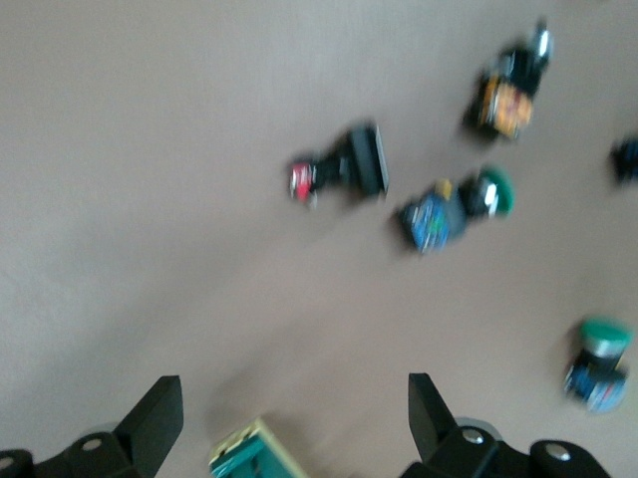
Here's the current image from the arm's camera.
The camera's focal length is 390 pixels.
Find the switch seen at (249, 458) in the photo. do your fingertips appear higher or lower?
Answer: Higher
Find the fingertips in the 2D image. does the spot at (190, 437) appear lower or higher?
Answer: Lower
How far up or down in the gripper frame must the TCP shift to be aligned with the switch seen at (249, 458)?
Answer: Down by 11.8 cm
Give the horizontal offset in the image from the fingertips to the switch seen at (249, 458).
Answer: Left by 4.2 cm
